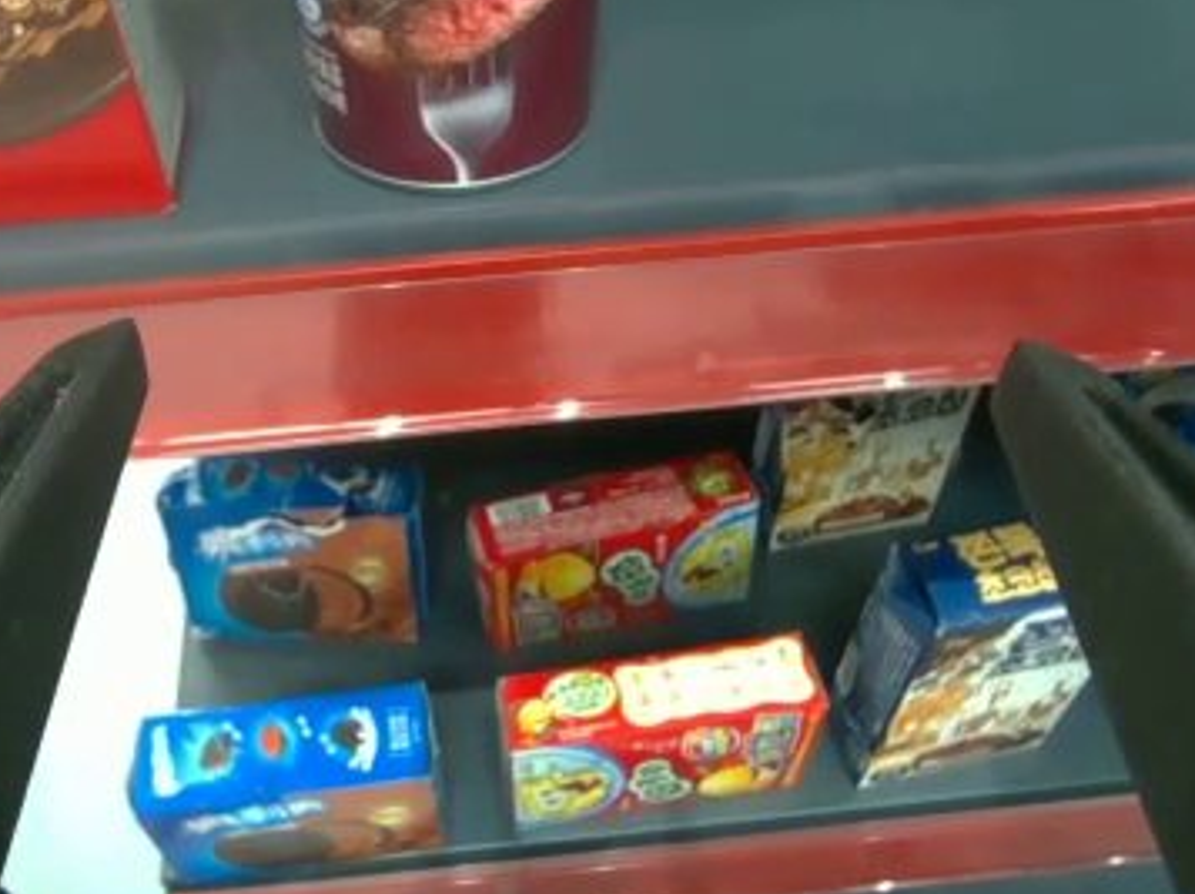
Along whichever side is longest, how long is the orange box at (651,731)?
Options: 7.1cm | 13.8cm
13.8cm
Estimate the distance from the camera to the orange box at (651,731).
Options: 25.7cm | 46.7cm | 14.1cm | 85.1cm
46.7cm
